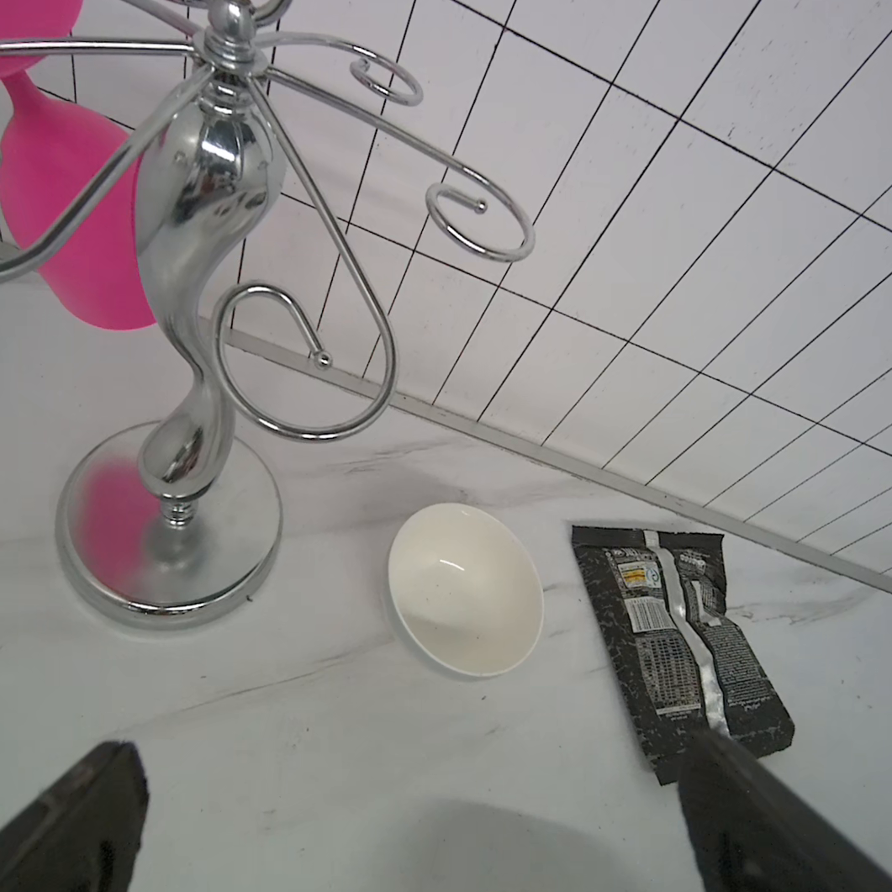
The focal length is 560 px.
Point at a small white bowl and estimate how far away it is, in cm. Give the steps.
Position in the image: (466, 586)
Edges: (407, 636), (522, 544)
Size in pixels = sqrt((522 - 407)^2 + (636 - 544)^2) = 147 px
Physical size: about 10.7 cm
Depth = focal length * physical size / size in pixels = 560 * 10.7 / 147 = 40.8 cm
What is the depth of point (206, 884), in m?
0.311
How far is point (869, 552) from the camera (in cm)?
67.8
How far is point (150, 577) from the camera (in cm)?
37.5
